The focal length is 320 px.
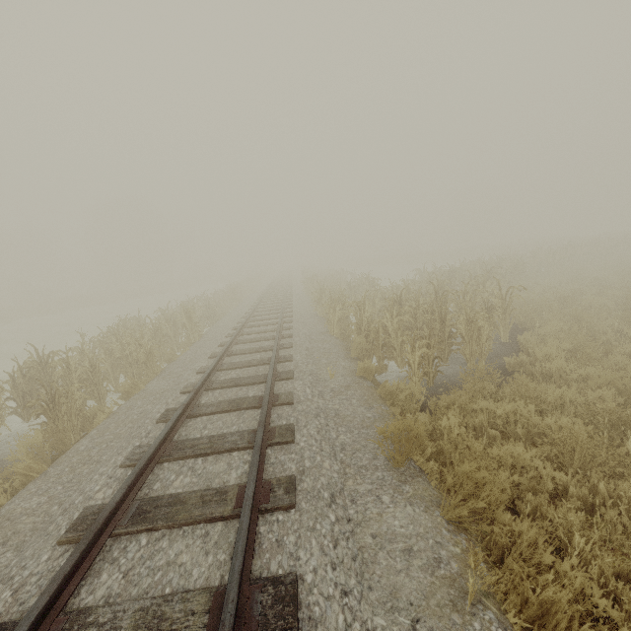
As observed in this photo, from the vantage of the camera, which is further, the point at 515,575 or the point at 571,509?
the point at 571,509

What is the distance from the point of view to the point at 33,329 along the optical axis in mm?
28922

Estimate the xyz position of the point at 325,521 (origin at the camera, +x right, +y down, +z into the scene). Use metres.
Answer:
(0.11, 2.13, 3.26)

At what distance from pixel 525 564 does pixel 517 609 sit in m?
0.40

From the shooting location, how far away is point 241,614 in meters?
2.38

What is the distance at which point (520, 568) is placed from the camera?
8.66 feet

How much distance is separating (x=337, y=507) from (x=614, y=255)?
108 ft

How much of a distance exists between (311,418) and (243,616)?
302 cm

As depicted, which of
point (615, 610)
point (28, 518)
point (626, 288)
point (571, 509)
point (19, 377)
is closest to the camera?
point (615, 610)

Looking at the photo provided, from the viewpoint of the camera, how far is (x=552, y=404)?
5.38 metres

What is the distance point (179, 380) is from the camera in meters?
8.00

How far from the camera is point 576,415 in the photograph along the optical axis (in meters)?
5.37

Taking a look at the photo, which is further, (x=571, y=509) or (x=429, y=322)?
(x=429, y=322)

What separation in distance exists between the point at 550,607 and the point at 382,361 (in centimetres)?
641

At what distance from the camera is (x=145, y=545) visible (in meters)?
3.18

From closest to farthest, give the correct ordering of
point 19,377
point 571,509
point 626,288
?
point 571,509, point 19,377, point 626,288

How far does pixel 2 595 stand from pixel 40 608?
32.5 inches

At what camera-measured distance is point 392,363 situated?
9.33 m

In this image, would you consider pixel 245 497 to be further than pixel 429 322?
No

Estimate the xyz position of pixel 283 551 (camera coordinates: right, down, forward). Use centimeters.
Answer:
(-30, 220, 293)

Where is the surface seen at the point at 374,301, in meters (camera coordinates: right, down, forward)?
(2.33, -0.57, 12.55)
